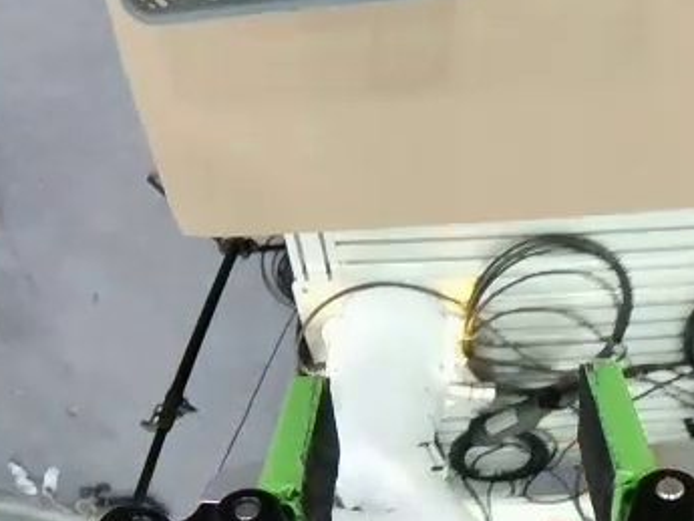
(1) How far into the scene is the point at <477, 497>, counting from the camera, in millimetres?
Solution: roughly 1089 mm
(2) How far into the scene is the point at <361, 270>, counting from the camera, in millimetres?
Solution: roughly 878 mm
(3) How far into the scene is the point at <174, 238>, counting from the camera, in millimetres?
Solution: roughly 1879 mm
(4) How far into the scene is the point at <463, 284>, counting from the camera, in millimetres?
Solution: roughly 867 mm
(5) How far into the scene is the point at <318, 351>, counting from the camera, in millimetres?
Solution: roughly 935 mm
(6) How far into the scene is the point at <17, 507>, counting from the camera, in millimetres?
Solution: roughly 3093 mm
